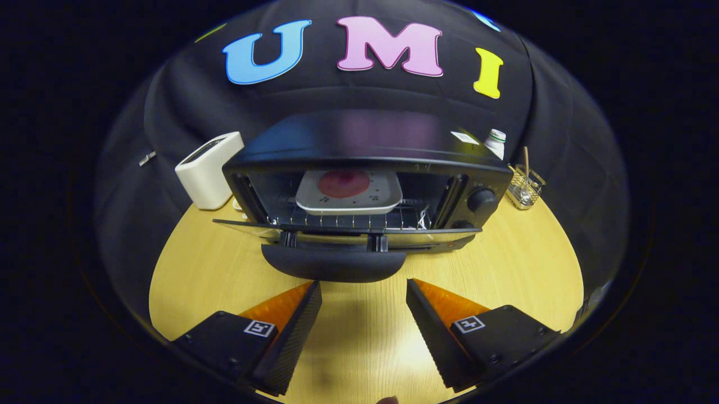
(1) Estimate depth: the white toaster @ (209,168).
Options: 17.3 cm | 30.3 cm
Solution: 30.3 cm
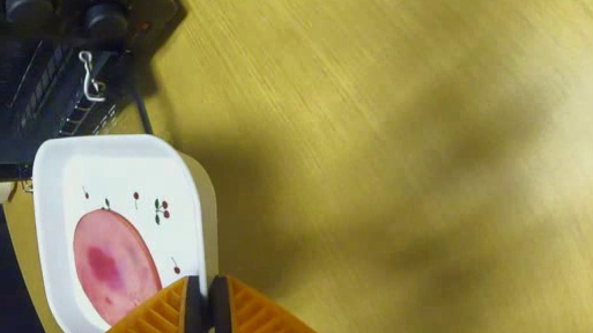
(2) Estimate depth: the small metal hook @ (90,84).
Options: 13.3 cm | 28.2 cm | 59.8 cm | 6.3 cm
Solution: 28.2 cm
